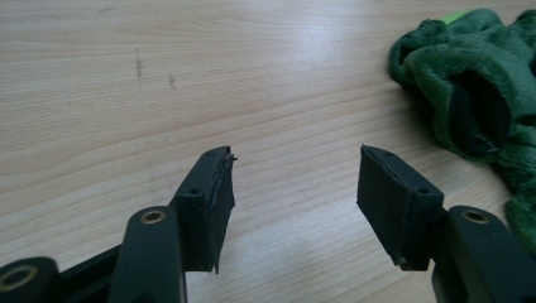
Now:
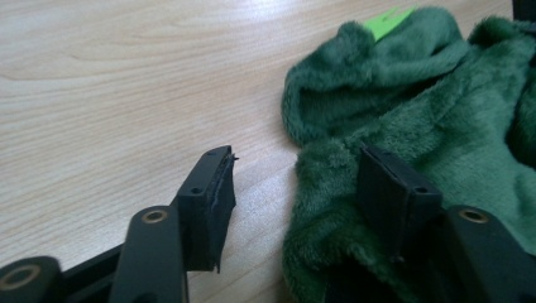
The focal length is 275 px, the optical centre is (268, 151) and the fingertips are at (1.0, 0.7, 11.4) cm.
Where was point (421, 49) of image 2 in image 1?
[474, 27]
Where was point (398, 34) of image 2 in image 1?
[460, 22]
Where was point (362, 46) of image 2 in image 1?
[438, 27]
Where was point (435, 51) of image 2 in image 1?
[483, 28]
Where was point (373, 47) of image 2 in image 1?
[445, 27]
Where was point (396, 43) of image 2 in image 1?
[459, 25]
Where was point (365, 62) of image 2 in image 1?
[441, 34]
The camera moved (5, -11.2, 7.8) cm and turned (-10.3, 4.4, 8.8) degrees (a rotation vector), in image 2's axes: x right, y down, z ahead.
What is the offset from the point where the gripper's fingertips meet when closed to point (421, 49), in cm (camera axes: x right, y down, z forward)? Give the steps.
Match in image 1: (474, 27)
Lens distortion: small
Corrected for the turn = (474, 27) rotated by (10.3, -4.4, -8.8) degrees = (438, -61)
Parallax in y = -61 - 49 = -110 px
Pixels from centre = -61 - 151 = -212 px
Depth = (focal length · move down - pixels from centre · move ahead) / parallax = (275 · (-11.2) - (-212) · 7.8) / (-110) = (-3080 - (-1653.6)) / (-110) = -1426.4 / (-110) = 13.0 cm
Right of the camera = (x - centre x) · depth / focal length = (421 - 268) · 13.0 / 275 = 7.2 cm
Down from the camera = (y - centre y) · depth / focal length = (49 - 151) · 13.0 / 275 = -4.8 cm
Offset = (right, down, depth) - fingertips = (7.2, -4.8, 13.0) - (1.0, 0.7, 11.4) = (6.2, -5.5, 1.6) cm
Between the fingers? no
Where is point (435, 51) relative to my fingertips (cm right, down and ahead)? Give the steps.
Match in image 1: (483, 28)
Lens distortion: small
Corrected for the turn = (483, 28) rotated by (10.3, -4.4, -8.8) degrees = (447, -61)
Parallax in y = -61 - 51 = -112 px
Pixels from centre = -61 - 151 = -212 px
Depth = (focal length · move down - pixels from centre · move ahead) / parallax = (275 · (-11.2) - (-212) · 7.8) / (-112) = (-3080 - (-1653.6)) / (-112) = -1426.4 / (-112) = 12.7 cm
Right of the camera = (x - centre x) · depth / focal length = (435 - 268) · 12.7 / 275 = 7.7 cm
Down from the camera = (y - centre y) · depth / focal length = (51 - 151) · 12.7 / 275 = -4.6 cm
Offset = (right, down, depth) - fingertips = (7.7, -4.6, 12.7) - (1.0, 0.7, 11.4) = (6.7, -5.3, 1.3) cm
Between the fingers? no
